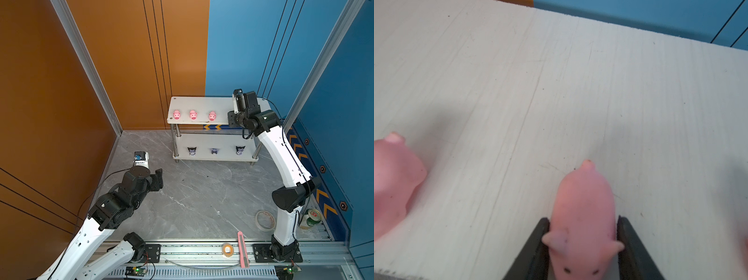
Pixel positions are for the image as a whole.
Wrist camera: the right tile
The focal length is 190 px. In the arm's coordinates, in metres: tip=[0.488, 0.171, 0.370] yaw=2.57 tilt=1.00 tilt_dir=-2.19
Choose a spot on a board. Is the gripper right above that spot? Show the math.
Board: at (583, 71)
Going straight down, the gripper lands at: (581, 226)
Offset right in the picture: about 0.003 m
Offset up in the picture: about 0.103 m
Picture right, in the arm's axes = (cos(yaw), sin(yaw)) = (cos(2.57), sin(2.57)) = (-0.841, 0.541)
Picture up, in the arm's axes = (-sin(yaw), cos(yaw)) = (-0.541, -0.841)
Move = offset right * picture right + offset up * picture up = 0.003 * (-0.841, 0.541) + 0.103 * (-0.541, -0.841) = (-0.058, -0.085) m
New position = tip + move = (0.488, 0.171) + (-0.058, -0.085) = (0.430, 0.086) m
Distance to move = sqrt((-0.058)^2 + (-0.085)^2) = 0.103 m
Lined up (within 0.02 m)? 0.103 >= 0.02, so no
